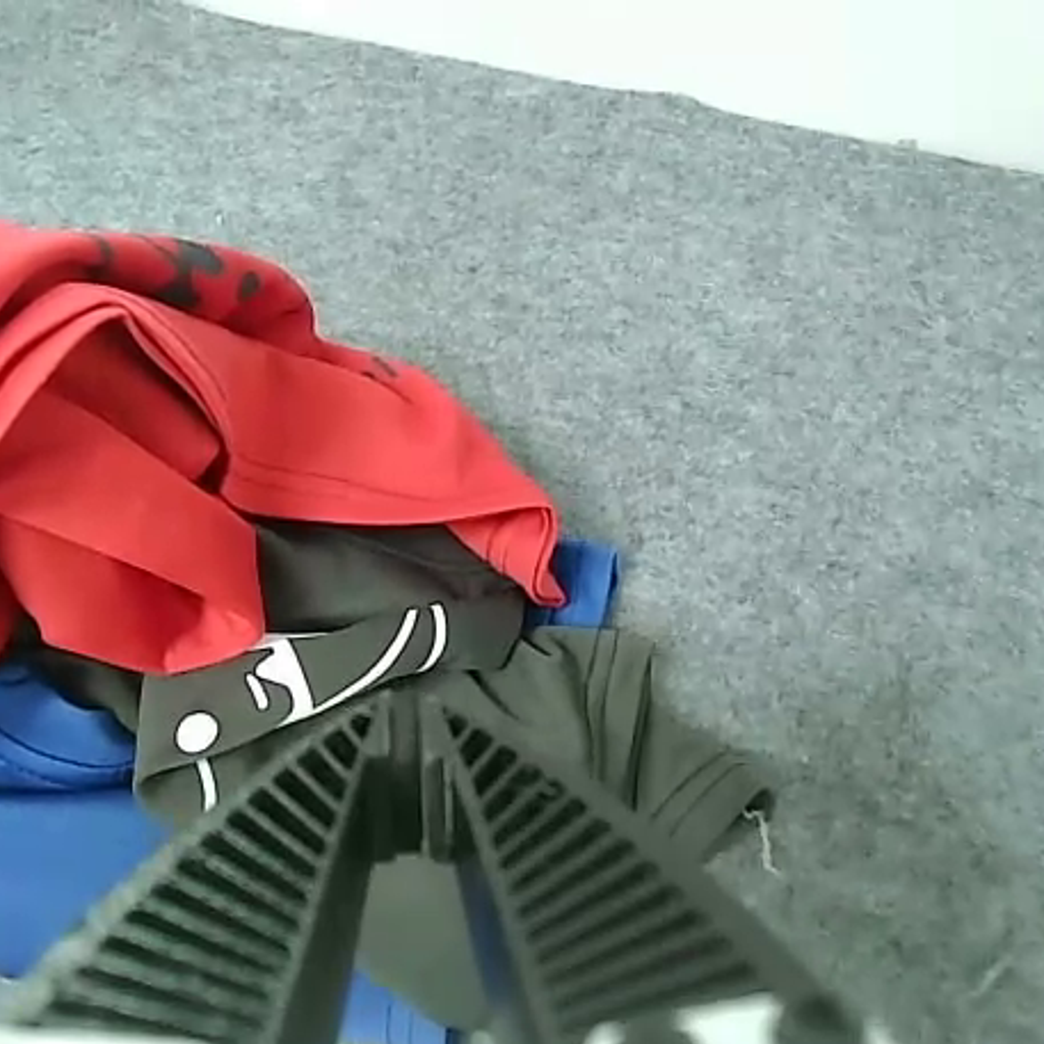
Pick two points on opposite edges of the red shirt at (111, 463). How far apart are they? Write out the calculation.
Actual size ≈ 11.0 cm
Edge pixels: (59, 234), (159, 671)
Size in pixels = √((159 - 59)² + (671 - 234)²) = 448 px
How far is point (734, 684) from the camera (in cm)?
35.9
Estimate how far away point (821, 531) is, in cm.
38.5
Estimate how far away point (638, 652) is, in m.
0.333
